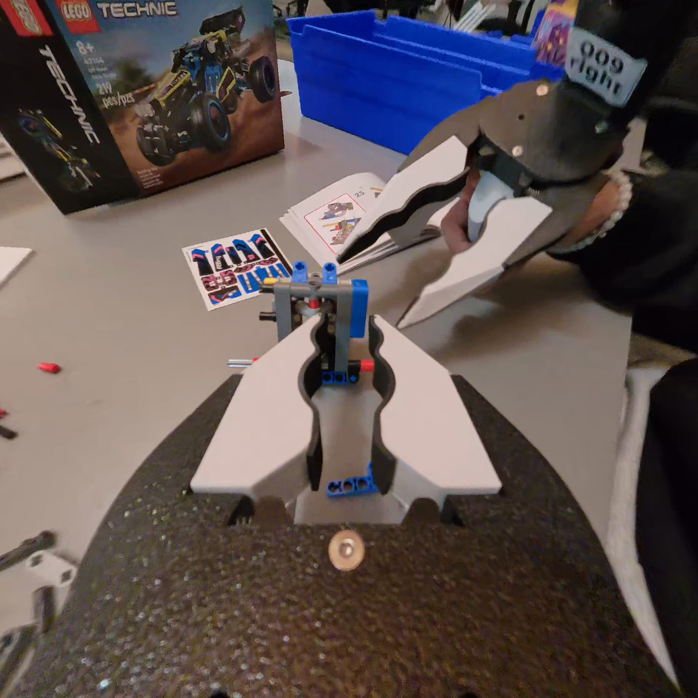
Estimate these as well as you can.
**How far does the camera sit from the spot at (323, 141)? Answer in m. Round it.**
Around 0.42 metres.

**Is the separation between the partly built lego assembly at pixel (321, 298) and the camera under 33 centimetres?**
Yes.

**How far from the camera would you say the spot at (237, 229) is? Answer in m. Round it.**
Around 0.29 metres.

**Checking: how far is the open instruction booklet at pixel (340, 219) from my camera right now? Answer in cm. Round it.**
Around 29 centimetres.

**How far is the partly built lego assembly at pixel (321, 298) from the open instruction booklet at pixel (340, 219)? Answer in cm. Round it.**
Around 17 centimetres.

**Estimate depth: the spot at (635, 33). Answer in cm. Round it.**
Around 12 centimetres.

